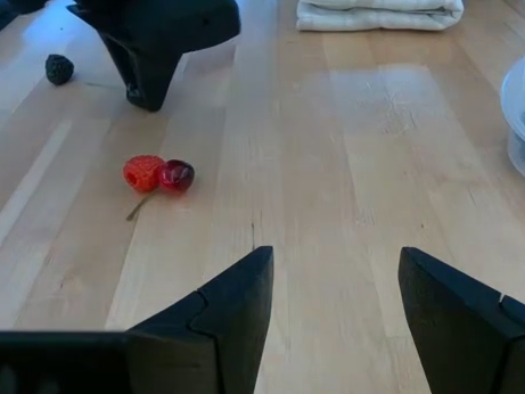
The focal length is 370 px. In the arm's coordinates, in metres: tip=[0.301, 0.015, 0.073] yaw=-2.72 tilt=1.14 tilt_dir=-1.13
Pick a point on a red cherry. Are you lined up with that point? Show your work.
Red cherry: at (177, 171)
Where the gripper would land if lowered straight down: (334, 368)
Offset right in the picture ~ -0.095 m
Offset up in the picture ~ 0.115 m
Picture right, in the arm's axes = (cos(yaw), sin(yaw)) = (cos(-2.72), sin(-2.72)) = (-0.912, -0.409)
Picture up, in the arm's axes = (-sin(yaw), cos(yaw)) = (0.409, -0.912)
Move = offset right * picture right + offset up * picture up = -0.095 * (-0.912, -0.409) + 0.115 * (0.409, -0.912) = (0.134, -0.066) m
New position = tip + move = (0.301, 0.015) + (0.134, -0.066) = (0.435, -0.051) m
Length of the move = sqrt(0.134**2 + (-0.066)**2) = 0.149 m
Lined up (within 0.02 m)? 0.149 >= 0.02, so no
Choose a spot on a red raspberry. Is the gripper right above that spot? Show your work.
Red raspberry: at (140, 171)
Where the gripper would land if lowered straight down: (334, 368)
Offset right in the picture ~ -0.119 m
Offset up in the picture ~ 0.116 m
Picture right, in the arm's axes = (cos(yaw), sin(yaw)) = (cos(-2.72), sin(-2.72)) = (-0.912, -0.409)
Picture up, in the arm's axes = (-sin(yaw), cos(yaw)) = (0.409, -0.912)
Move = offset right * picture right + offset up * picture up = -0.119 * (-0.912, -0.409) + 0.116 * (0.409, -0.912) = (0.156, -0.057) m
New position = tip + move = (0.301, 0.015) + (0.156, -0.057) = (0.457, -0.042) m
Length of the move = sqrt(0.156**2 + (-0.057)**2) = 0.166 m
Lined up (within 0.02 m)? 0.166 >= 0.02, so no
